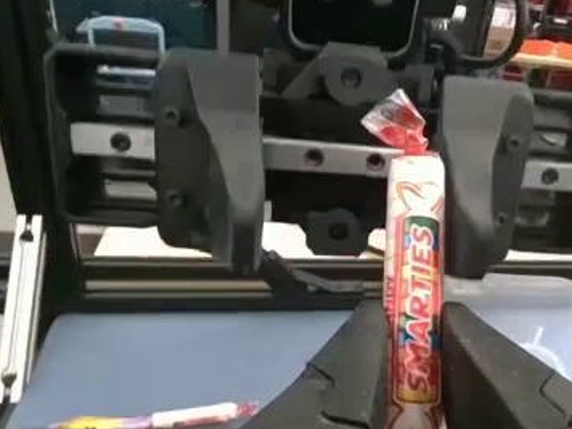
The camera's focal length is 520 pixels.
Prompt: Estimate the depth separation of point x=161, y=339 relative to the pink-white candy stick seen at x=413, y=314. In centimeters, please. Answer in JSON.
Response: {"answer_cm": 40.2}

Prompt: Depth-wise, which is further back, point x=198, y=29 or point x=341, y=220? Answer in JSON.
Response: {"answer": "point x=198, y=29"}

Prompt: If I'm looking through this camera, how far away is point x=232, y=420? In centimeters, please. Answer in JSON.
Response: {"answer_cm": 41.9}

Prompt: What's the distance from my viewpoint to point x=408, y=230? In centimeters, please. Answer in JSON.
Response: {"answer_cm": 10.3}

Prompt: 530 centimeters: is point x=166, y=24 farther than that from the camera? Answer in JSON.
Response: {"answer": false}

